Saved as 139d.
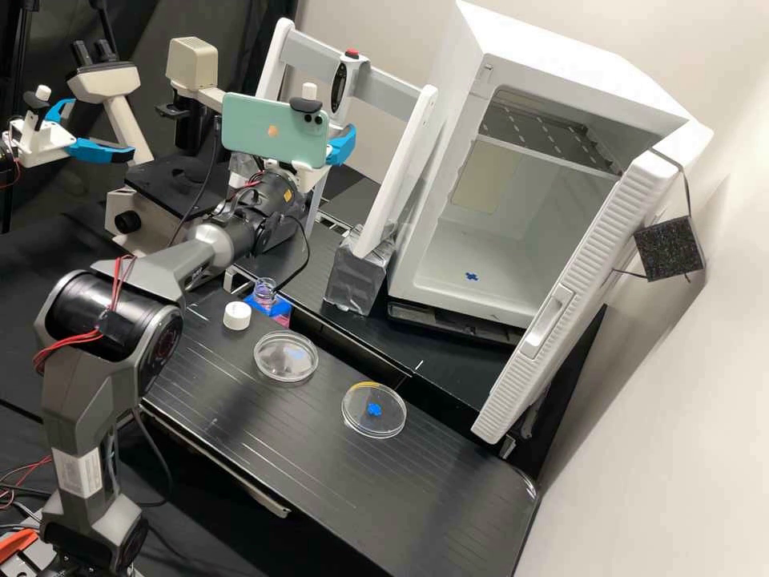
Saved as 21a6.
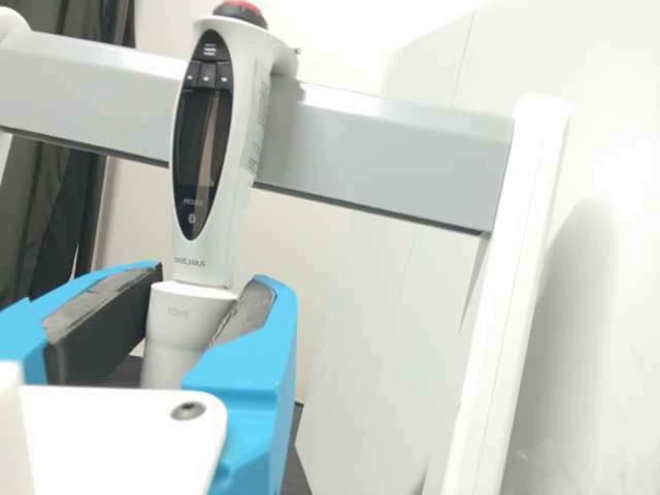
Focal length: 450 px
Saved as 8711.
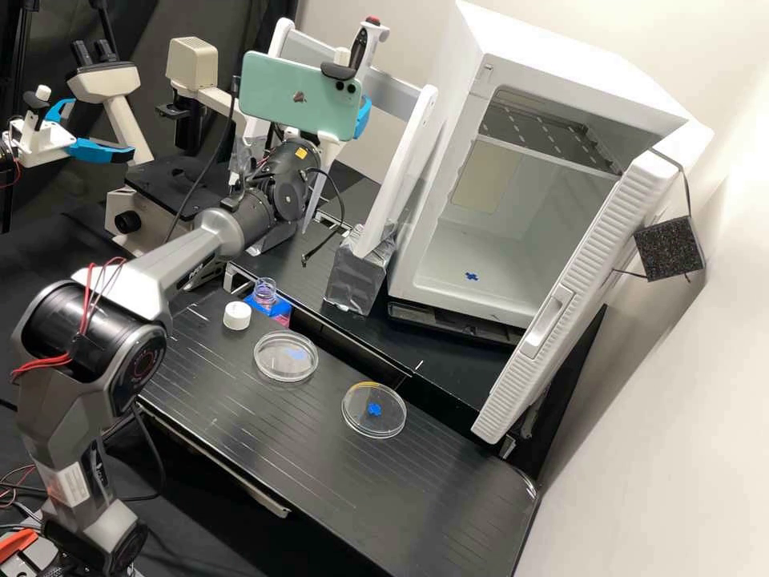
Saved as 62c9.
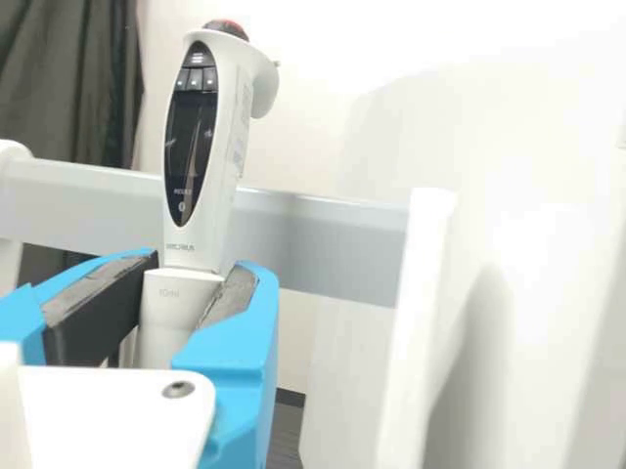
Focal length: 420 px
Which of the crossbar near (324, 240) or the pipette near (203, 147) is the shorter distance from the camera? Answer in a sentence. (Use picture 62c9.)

The pipette is nearer.

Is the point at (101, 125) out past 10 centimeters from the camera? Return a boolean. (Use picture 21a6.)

true

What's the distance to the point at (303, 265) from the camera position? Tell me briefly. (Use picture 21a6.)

Depth: 99.1 centimeters.

